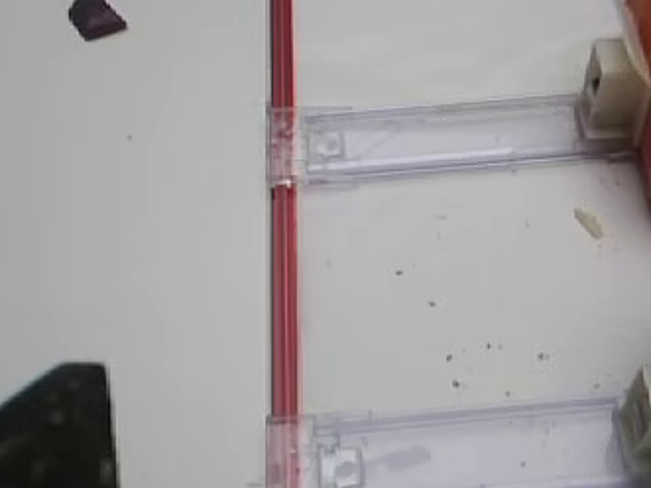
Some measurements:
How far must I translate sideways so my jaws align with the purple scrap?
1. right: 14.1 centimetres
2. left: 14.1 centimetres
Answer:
2
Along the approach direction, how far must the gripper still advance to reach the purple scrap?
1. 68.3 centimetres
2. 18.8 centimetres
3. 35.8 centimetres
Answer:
3
